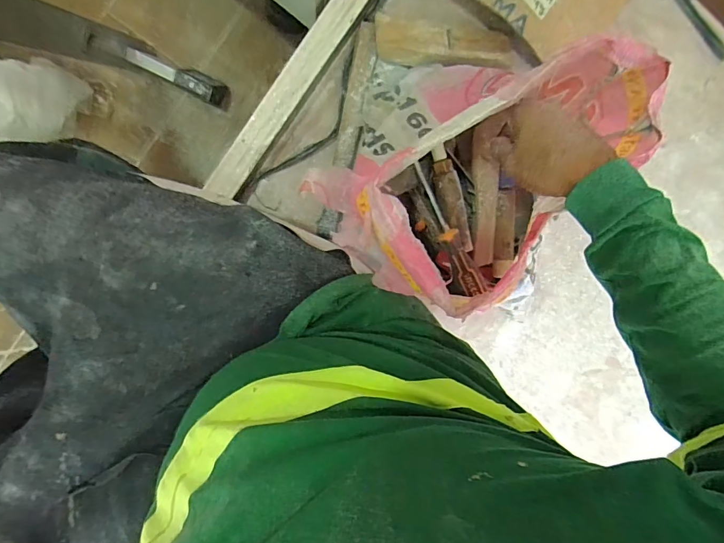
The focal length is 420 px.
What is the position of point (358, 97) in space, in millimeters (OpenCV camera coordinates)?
(-4, -221, 543)

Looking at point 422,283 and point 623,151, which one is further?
point 623,151

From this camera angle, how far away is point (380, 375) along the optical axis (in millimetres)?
318

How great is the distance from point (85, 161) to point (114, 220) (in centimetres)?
16.3

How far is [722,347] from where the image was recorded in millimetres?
303

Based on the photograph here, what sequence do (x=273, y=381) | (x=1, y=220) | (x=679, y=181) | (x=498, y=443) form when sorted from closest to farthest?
(x=498, y=443), (x=273, y=381), (x=1, y=220), (x=679, y=181)

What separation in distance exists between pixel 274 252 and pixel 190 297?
0.089 meters

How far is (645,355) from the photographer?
0.357 meters

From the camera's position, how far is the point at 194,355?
0.404 metres

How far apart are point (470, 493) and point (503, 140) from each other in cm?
36.9

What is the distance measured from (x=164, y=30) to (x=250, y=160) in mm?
575

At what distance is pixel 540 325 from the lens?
0.627m

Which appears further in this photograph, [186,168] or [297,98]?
[186,168]

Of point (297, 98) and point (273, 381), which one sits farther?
point (297, 98)

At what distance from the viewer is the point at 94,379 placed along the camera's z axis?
1.328 ft

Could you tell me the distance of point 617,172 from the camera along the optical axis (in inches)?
13.96

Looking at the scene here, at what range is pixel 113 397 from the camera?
40.6 cm

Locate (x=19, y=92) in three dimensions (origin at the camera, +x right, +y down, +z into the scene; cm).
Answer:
(-60.8, -31.8, 76.3)

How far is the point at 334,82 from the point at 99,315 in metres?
0.395

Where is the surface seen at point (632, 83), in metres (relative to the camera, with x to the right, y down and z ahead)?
(0.286, -0.199, 0.449)

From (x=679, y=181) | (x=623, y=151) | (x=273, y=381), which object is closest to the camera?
(x=273, y=381)

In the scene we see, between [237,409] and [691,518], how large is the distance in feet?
0.879

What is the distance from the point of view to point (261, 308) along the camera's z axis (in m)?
0.404
